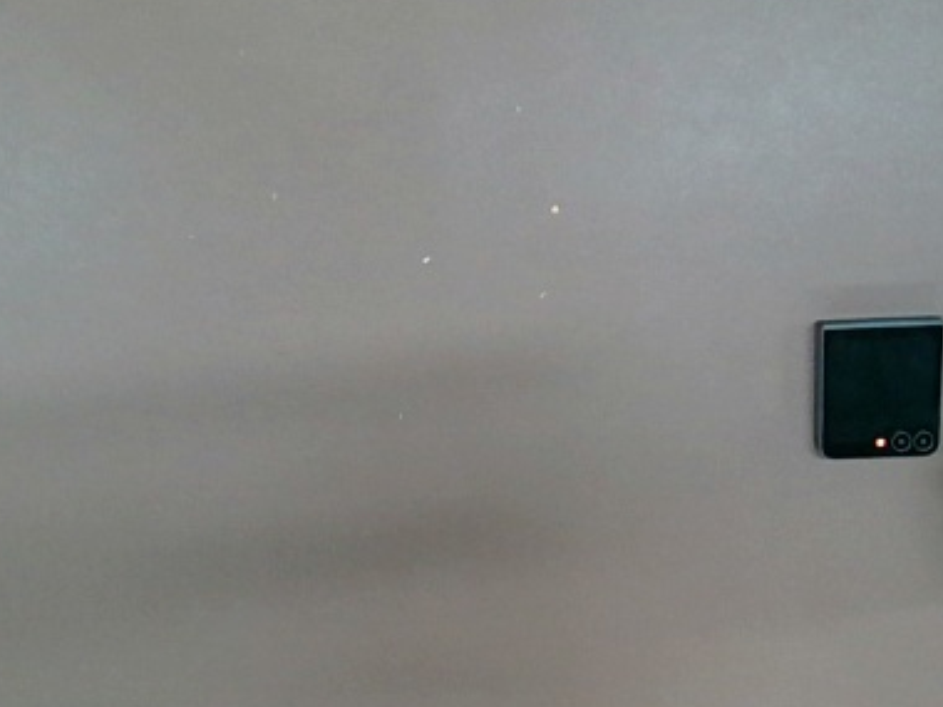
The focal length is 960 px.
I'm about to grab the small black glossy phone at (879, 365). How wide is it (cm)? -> 7.4 cm
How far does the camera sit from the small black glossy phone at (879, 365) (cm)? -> 56.5 cm
